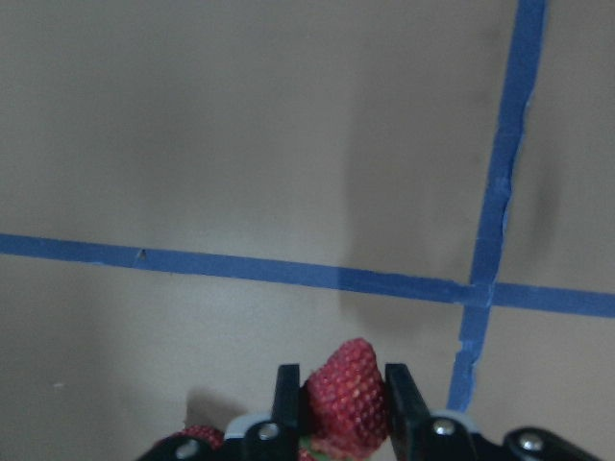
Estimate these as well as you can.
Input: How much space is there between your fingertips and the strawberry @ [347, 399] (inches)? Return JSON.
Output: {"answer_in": 1.0}
